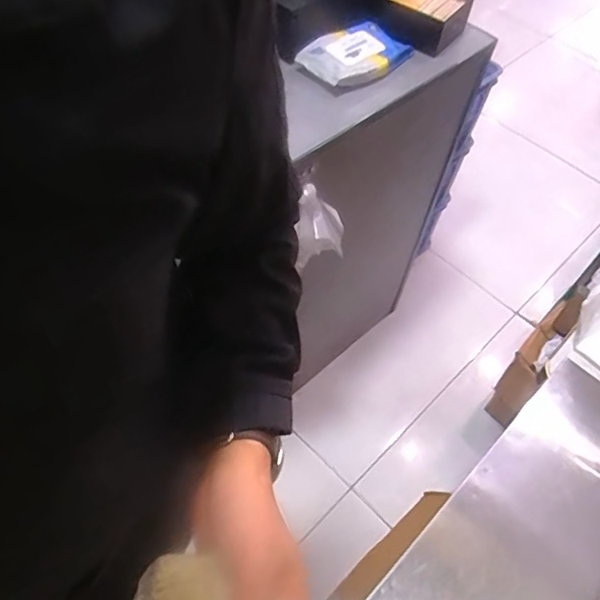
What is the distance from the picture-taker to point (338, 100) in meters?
0.82

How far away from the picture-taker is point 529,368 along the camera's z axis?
4.179ft

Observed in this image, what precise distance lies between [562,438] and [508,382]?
67.4 cm

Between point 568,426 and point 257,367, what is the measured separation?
49.3cm

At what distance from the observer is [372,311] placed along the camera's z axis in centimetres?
141.3

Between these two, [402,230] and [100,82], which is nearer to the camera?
[100,82]

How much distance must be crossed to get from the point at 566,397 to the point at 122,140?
0.68 meters

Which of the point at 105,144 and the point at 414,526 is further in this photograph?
the point at 414,526

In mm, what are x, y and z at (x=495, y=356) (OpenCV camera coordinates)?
(568, 164, 1609)

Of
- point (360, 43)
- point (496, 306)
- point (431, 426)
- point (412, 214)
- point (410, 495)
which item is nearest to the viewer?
point (360, 43)

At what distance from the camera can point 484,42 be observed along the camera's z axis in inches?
35.63

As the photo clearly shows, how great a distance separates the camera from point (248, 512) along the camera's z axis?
35.0 cm

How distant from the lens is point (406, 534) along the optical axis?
1.00 metres

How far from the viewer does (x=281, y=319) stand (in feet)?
1.43

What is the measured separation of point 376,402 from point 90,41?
151.3 centimetres

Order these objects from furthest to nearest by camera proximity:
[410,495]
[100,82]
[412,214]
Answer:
[410,495]
[412,214]
[100,82]

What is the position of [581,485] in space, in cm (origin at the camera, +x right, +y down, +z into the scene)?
(33.5, 22.1, 66.0)

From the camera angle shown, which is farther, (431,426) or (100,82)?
(431,426)

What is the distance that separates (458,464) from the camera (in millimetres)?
1408

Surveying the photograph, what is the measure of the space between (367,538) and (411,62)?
104.0 cm

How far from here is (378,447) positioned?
1.51 m

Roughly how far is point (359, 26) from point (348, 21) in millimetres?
19

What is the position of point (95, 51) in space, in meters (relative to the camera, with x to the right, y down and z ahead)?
(-0.073, -0.088, 0.197)
